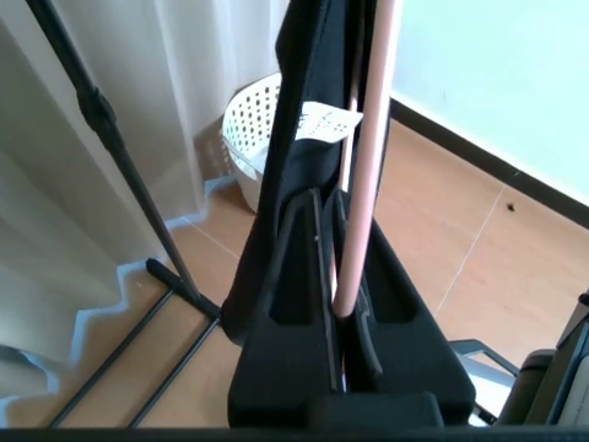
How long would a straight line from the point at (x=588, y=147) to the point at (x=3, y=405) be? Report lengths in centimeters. 179.2 cm
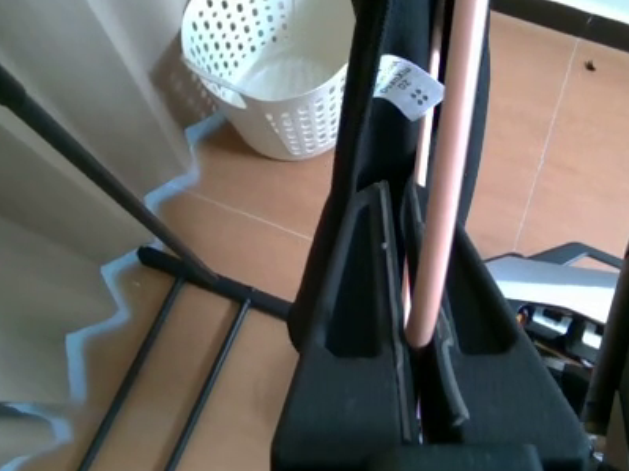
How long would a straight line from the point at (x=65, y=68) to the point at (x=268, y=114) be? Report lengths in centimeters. 37.2 cm
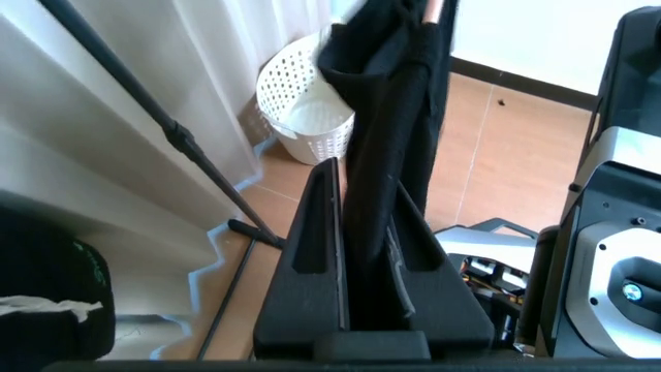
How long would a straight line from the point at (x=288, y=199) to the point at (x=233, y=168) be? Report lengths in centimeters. 26.8 cm
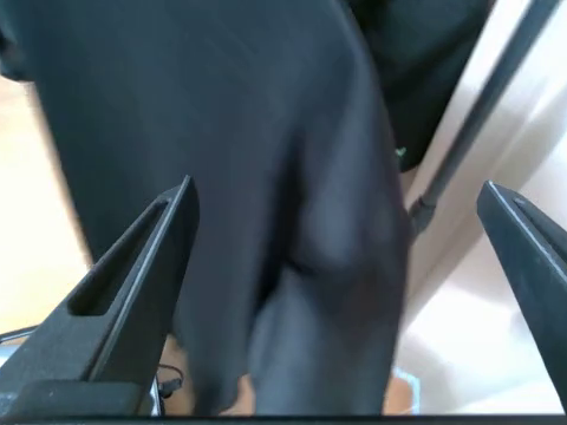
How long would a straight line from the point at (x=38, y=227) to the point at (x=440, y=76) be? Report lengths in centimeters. 132.1 cm
